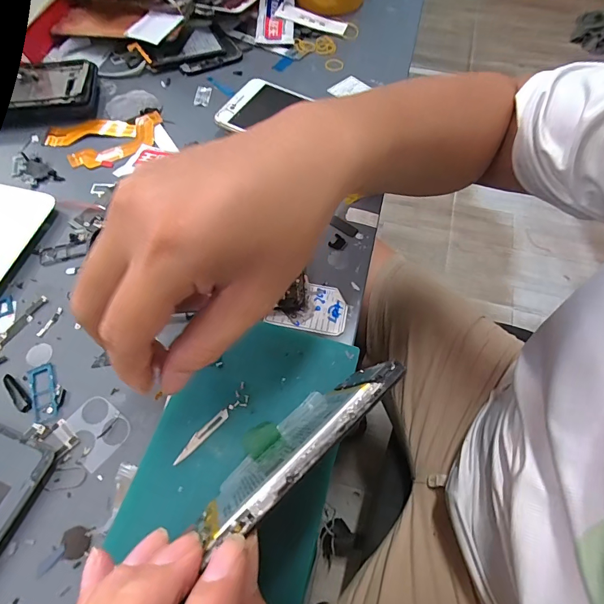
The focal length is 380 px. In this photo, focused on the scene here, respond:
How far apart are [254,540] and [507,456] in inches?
11.74

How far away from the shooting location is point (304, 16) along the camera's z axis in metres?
0.478

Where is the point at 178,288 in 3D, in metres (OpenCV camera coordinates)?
(-0.048, -0.005, 0.148)

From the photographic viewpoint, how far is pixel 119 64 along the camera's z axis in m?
0.433

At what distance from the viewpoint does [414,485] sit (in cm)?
47.0

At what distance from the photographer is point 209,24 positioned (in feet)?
1.478

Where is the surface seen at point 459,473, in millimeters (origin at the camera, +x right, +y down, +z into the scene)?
(164, 179, 392)

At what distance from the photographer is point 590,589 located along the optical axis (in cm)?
25.3

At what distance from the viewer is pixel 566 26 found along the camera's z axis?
1743mm

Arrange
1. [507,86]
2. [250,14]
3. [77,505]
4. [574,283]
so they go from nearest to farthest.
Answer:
[77,505], [507,86], [250,14], [574,283]

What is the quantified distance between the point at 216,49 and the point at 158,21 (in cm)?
6.7

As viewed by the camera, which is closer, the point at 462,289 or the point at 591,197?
the point at 591,197

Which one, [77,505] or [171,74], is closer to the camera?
[77,505]

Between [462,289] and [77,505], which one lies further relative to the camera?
[462,289]

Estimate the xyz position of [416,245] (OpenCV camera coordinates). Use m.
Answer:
(0.402, -0.198, 1.321)

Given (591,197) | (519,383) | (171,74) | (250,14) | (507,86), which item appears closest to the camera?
(591,197)

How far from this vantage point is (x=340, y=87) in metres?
0.412

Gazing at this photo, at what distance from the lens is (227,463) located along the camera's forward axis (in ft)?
0.707

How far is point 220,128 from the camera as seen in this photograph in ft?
1.201

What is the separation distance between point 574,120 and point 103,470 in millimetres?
375

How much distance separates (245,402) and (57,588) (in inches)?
5.30

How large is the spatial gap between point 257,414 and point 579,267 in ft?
4.253

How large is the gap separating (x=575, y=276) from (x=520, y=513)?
109.0cm
